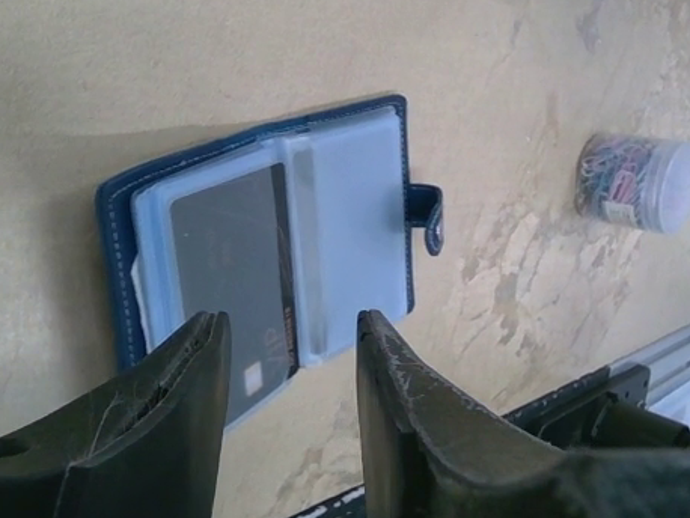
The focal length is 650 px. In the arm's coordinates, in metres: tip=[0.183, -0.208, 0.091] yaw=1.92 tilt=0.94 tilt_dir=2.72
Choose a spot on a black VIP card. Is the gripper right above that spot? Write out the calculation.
Black VIP card: pixel (229, 220)
Spot straight below the gripper: (157, 268)
Error right in the picture ~ 0.030 m
Error up in the picture ~ 0.008 m
Picture right, in the arm's axes = (cos(yaw), sin(yaw)) = (cos(1.92), sin(1.92)) = (-0.342, 0.940)
Picture up, in the arm's axes = (-sin(yaw), cos(yaw)) = (-0.940, -0.342)
Move = error right * picture right + error up * picture up = 0.030 * (-0.342, 0.940) + 0.008 * (-0.940, -0.342) = (-0.018, 0.025) m
Goal = tip + move = (0.183, -0.208) + (-0.018, 0.025) = (0.165, -0.183) m
Length of the move = sqrt((-0.018)**2 + 0.025**2) = 0.031 m
Lined up (within 0.02 m)? 0.031 >= 0.02, so no
